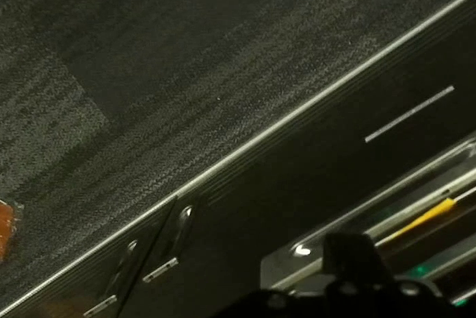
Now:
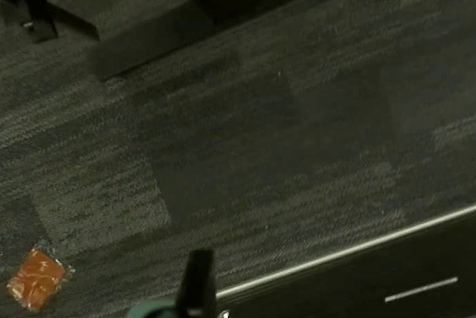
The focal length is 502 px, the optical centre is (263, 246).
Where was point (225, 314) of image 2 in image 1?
[188, 211]
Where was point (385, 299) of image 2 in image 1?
[366, 140]
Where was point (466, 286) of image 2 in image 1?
[468, 90]
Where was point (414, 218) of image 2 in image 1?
[387, 39]
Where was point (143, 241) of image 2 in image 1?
[86, 153]
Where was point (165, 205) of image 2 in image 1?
[96, 104]
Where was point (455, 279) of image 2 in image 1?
[450, 88]
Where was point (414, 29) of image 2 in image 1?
out of view
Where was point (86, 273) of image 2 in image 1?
[37, 206]
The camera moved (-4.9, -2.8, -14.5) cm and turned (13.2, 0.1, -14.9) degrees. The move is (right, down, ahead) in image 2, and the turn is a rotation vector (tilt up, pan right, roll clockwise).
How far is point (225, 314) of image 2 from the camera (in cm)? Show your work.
Same point in image 1: (188, 211)
Lens distortion: small
Corrected for the turn = (188, 211) rotated by (-13.2, -0.1, 14.9) degrees = (183, 308)
Disparity in x = 183 - 225 = -42 px
Pixels from centre = 183 - 263 = -80 px
Depth = (focal length * move right - pixels from centre * move ahead) / disparity = (502 * (-4.9) - (-80) * (-14.5)) / (-42) = (-2459.8 - 1160) / (-42) = -3619.8 / (-42) = 86.2 cm
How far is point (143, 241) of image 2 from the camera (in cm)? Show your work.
Same point in image 1: (86, 153)
Lens distortion: small
Corrected for the turn = (86, 153) rotated by (-13.2, -0.1, 14.9) degrees = (104, 227)
Disparity in x = 104 - 143 = -39 px
Pixels from centre = 104 - 263 = -159 px
Depth = (focal length * move right - pixels from centre * move ahead) / disparity = (502 * (-4.9) - (-159) * (-14.5)) / (-39) = (-2459.8 - 2305.5) / (-39) = -4765.3 / (-39) = 122.2 cm
